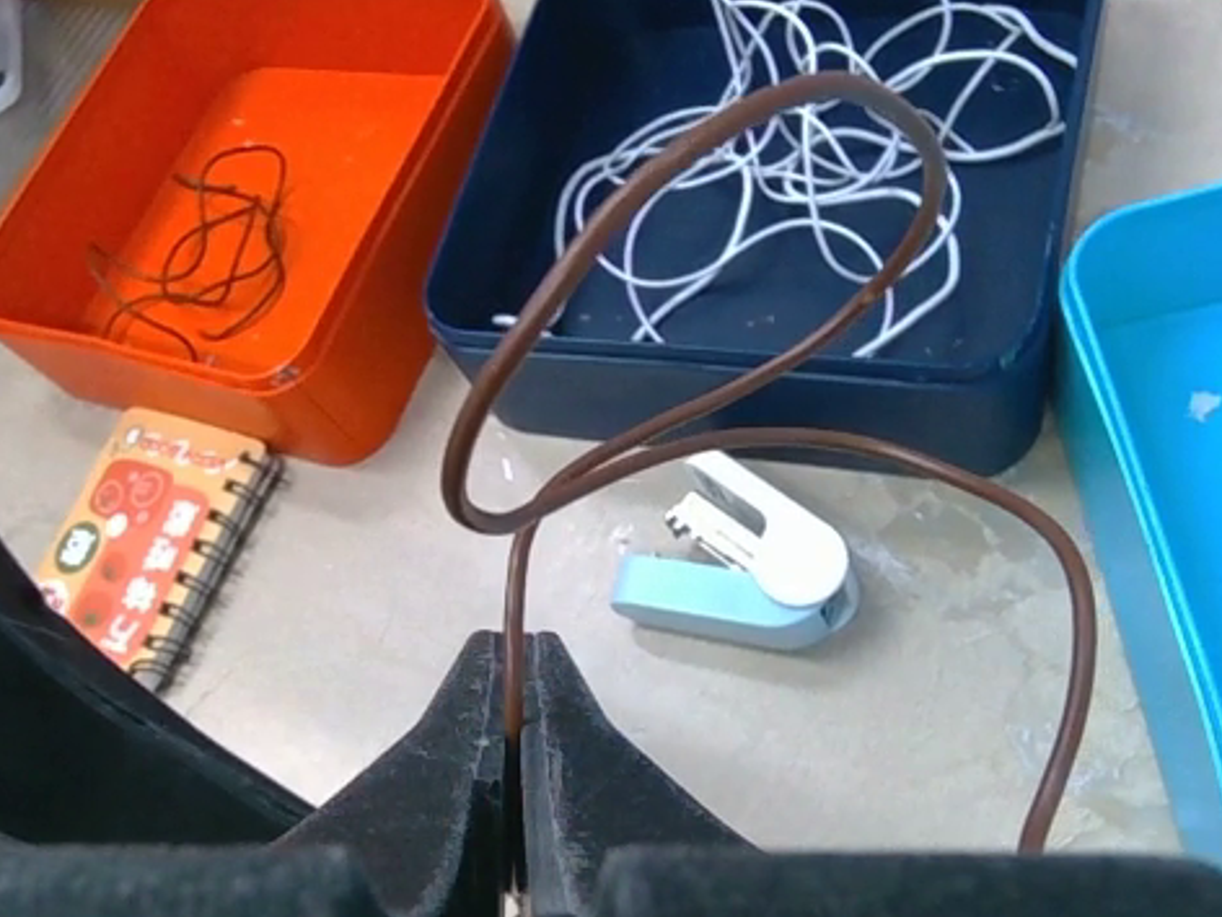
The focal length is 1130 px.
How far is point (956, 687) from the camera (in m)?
0.308
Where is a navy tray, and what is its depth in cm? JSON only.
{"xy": [614, 60], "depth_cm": 44.0}
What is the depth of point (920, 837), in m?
0.295
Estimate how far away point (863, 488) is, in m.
0.341
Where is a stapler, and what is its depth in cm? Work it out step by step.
Position in the image: (767, 599)
Endpoints: (708, 638), (793, 502)
Size in the image = √((793 - 708)² + (638 - 502)²) = 160 px
True size ≈ 4.6 cm
Distance = focal length · true size / size in the image = 1130 · 4.6 / 160 = 32.5 cm
